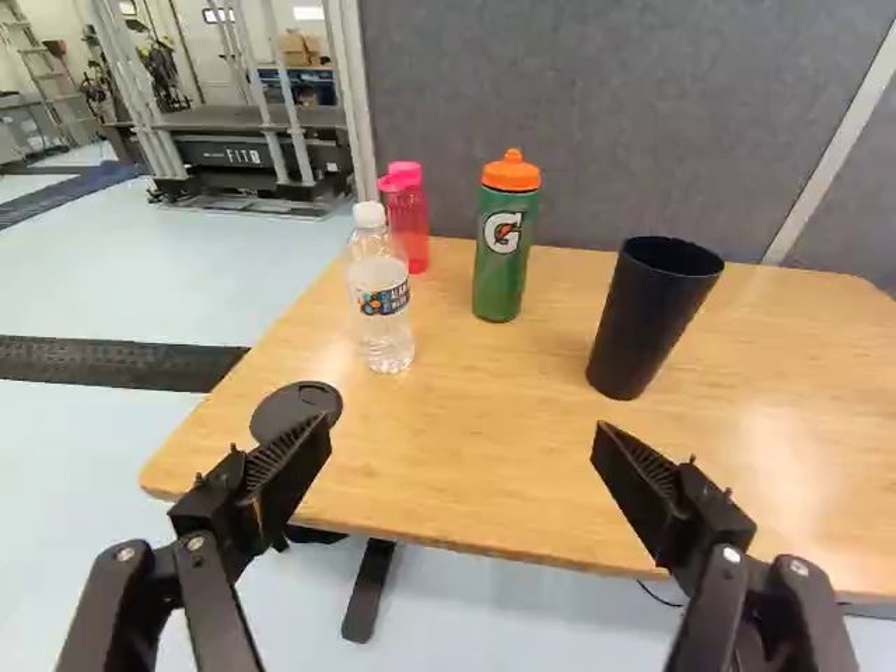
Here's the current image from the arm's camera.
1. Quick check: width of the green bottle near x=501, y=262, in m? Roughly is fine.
I'd put it at 0.07 m.
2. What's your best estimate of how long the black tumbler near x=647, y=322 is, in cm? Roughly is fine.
I'd say 18 cm.
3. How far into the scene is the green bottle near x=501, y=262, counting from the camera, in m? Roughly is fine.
0.43 m from the camera.
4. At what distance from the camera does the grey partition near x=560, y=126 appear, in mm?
I'd say 594 mm.
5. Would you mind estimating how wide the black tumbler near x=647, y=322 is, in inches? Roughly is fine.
roughly 3 in
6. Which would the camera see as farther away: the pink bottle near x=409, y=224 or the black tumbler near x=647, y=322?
Farther: the pink bottle
